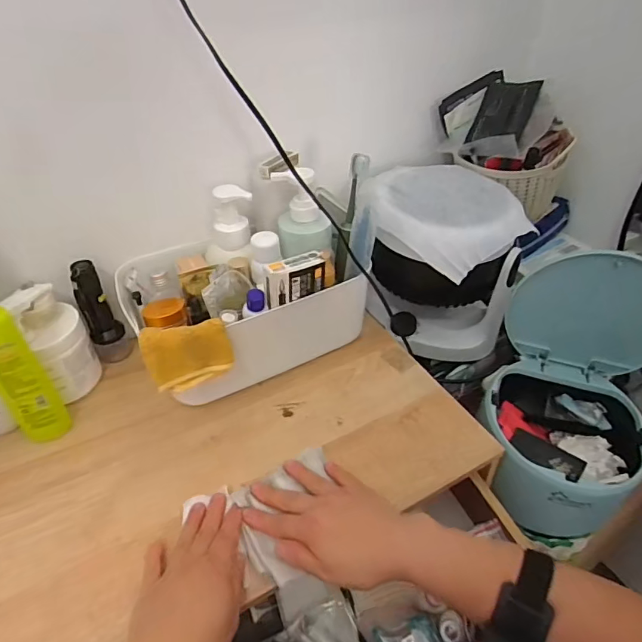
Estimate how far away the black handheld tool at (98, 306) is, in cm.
60.4
